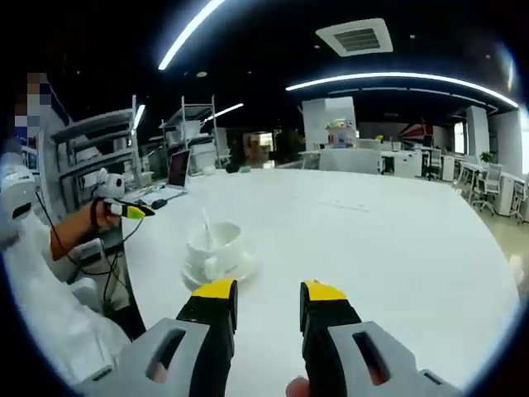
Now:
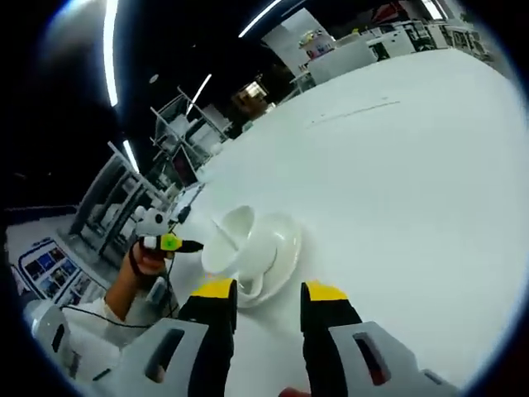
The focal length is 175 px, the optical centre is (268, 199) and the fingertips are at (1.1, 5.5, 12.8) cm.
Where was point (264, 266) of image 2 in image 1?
[225, 269]
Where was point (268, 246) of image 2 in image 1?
[234, 258]
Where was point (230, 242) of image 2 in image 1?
[210, 241]
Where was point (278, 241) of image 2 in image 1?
[241, 258]
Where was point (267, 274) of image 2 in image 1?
[224, 274]
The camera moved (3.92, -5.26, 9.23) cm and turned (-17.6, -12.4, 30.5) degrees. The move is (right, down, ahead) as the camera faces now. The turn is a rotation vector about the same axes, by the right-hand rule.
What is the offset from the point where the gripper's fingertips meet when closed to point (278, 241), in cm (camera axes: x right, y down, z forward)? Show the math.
Same point in image 1: (241, 258)
Lens distortion: too large to triangulate
Depth by eye ≈ 23.4 cm
Right of the camera = (x − centre x) × depth ÷ focal length = (278 − 268) × 23.4 ÷ 175 = 1.3 cm
Down from the camera = (y − centre y) × depth ÷ focal length = (241 − 199) × 23.4 ÷ 175 = 5.6 cm
Offset = (right, down, depth) − fingertips = (1.3, 5.6, 23.4) − (1.1, 5.5, 12.8) = (0.2, 0.1, 10.6) cm
Between the fingers? no
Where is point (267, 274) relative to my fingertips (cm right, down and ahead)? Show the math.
Same point in image 1: (224, 274)
Lens distortion: small
Corrected for the turn = (224, 274) rotated by (17.6, 12.4, -30.5) degrees = (290, 219)
Disparity in y = 219 − 274 = -55 px
Pixels from centre = 219 − 199 = 20 px
Depth = (focal length × move down − pixels from centre × move ahead) ÷ disparity = (175 × (-5.26) − 20 × 9.23) ÷ (-55) = (-920.5 − 184.6) ÷ (-55) = -1105.1 ÷ (-55) = 20.1 cm
Right of the camera ≈ -0.1 cm
Down from the camera ≈ 9.1 cm
Offset = (right, down, depth) − fingertips = (-0.1, 9.1, 20.1) − (1.1, 5.5, 12.8) = (-1.2, 3.6, 7.3) cm
Between the fingers? no
